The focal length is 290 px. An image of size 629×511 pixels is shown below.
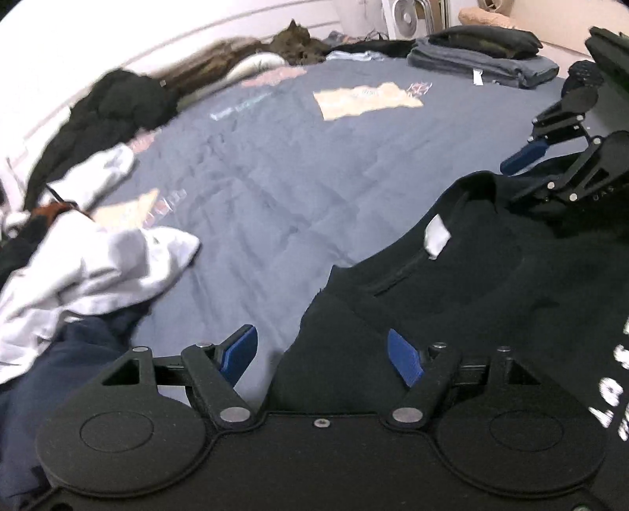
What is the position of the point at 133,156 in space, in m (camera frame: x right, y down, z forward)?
(-0.412, -0.223, 0.514)

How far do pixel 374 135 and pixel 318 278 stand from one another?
0.259 metres

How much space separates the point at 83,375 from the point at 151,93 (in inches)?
36.17

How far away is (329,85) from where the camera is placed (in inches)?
24.12

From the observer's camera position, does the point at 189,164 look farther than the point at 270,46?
No

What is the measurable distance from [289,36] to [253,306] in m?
1.229

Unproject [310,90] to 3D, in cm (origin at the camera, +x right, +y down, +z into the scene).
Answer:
(-2.7, -39.9, 61.1)

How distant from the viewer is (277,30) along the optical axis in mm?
1093

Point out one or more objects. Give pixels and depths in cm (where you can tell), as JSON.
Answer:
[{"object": "black printed T-shirt", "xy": [491, 291], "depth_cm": 16.9}, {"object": "blue-grey quilt", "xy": [298, 173], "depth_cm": 34.0}, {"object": "white fan", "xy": [405, 12]}]

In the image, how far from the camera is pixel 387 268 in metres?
0.198

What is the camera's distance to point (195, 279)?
0.246m

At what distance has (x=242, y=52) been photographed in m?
0.913

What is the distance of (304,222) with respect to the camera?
0.269 m

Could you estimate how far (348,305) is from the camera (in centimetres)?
17.9

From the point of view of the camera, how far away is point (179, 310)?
22.4cm

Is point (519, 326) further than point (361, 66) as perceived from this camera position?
No

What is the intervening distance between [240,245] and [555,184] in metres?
0.279

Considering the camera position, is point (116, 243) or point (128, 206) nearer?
point (116, 243)
